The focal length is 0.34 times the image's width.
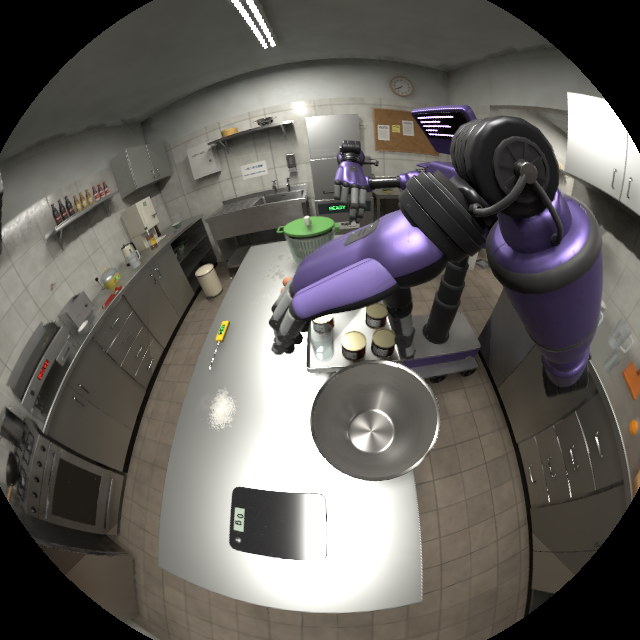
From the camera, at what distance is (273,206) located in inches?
81.62

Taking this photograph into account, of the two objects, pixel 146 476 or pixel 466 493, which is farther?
pixel 146 476

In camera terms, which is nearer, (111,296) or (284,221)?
(111,296)

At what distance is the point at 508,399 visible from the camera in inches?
40.18

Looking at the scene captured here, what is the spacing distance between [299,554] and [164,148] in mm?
3834

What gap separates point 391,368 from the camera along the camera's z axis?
1.524 feet

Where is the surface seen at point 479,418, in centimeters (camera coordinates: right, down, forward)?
(112.6, 69.5, 113.5)

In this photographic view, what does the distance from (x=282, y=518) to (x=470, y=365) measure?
4.892 ft

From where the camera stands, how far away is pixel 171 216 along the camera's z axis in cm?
255.3

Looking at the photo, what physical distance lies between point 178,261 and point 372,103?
10.017 feet

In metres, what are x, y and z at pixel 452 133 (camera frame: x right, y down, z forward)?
(0.505, -0.710, 0.498)

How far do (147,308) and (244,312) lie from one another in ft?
5.095

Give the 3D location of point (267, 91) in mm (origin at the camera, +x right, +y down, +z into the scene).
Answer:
(-619, -2693, 1485)

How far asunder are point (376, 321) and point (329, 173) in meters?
1.856

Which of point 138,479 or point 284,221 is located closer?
point 138,479

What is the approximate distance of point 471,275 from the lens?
2266 millimetres

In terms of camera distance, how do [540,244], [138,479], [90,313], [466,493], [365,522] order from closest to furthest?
[540,244], [365,522], [466,493], [138,479], [90,313]

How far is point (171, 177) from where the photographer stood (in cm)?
212.1

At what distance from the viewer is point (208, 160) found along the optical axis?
6.417ft

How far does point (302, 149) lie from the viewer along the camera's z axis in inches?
82.33

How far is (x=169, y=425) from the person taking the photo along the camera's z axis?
133.9 centimetres

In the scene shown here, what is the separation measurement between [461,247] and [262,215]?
2.401 meters

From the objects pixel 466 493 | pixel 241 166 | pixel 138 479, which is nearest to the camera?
pixel 466 493
